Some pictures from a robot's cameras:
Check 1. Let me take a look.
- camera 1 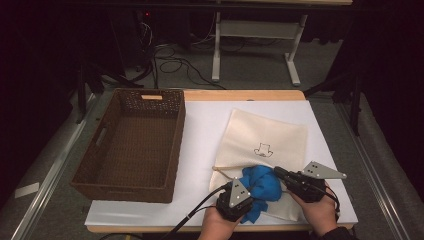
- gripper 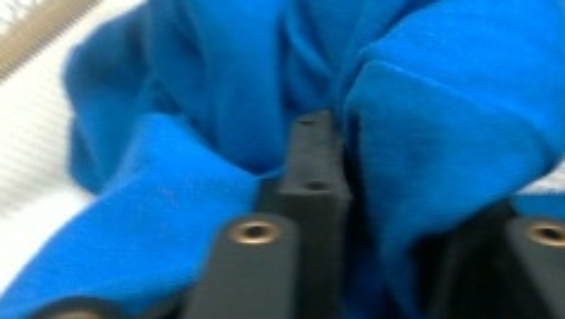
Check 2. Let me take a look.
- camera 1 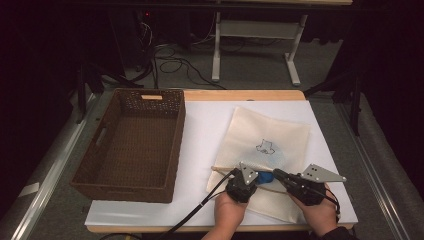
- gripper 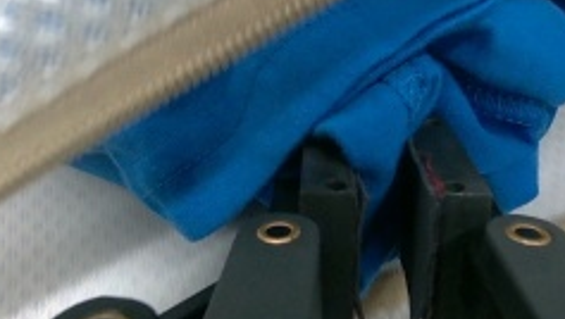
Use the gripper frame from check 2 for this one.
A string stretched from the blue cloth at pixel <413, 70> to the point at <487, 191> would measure 26mm.
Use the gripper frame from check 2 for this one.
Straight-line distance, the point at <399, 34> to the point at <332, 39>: 12mm.
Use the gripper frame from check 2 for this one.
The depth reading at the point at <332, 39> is 90mm.
